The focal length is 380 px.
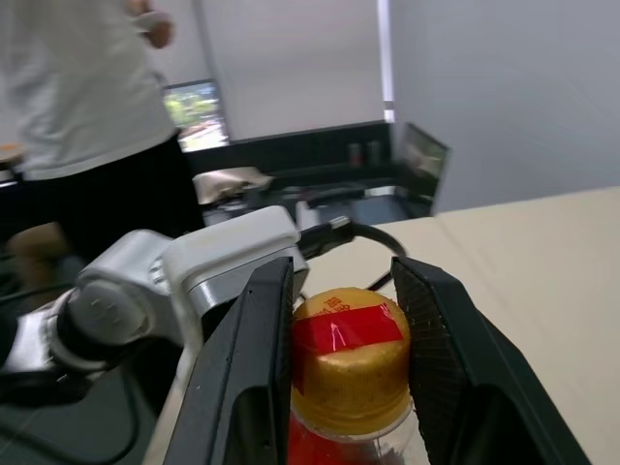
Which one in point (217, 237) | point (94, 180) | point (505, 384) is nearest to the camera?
point (505, 384)

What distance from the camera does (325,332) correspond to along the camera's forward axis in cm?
8.3

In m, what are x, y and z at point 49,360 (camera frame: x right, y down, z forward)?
(-0.177, 0.090, 0.270)

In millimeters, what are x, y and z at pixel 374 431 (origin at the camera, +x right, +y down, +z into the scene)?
(15, 43, 83)

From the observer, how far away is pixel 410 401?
8.6cm

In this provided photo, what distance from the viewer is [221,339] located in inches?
2.68

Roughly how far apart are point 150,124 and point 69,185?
233 millimetres

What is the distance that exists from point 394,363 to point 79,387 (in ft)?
0.921

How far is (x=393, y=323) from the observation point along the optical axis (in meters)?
0.085

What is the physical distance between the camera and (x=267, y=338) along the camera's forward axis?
2.61 inches

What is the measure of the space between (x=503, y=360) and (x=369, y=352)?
2.5 cm

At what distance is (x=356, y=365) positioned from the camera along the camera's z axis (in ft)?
0.252

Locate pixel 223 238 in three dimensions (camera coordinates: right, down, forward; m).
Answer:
(-0.027, 0.002, 0.131)

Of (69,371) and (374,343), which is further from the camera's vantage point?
(69,371)

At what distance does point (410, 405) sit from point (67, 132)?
1009 mm

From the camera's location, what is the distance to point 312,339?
0.082 m

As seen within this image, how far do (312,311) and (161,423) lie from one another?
1.106 ft

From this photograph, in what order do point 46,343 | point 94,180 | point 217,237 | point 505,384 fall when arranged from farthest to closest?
point 94,180 → point 46,343 → point 217,237 → point 505,384

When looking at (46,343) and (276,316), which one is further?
(46,343)

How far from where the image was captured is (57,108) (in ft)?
2.864

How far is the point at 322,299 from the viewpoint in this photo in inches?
3.60

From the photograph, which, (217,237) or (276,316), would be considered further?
(217,237)

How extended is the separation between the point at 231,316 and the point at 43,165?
1007mm
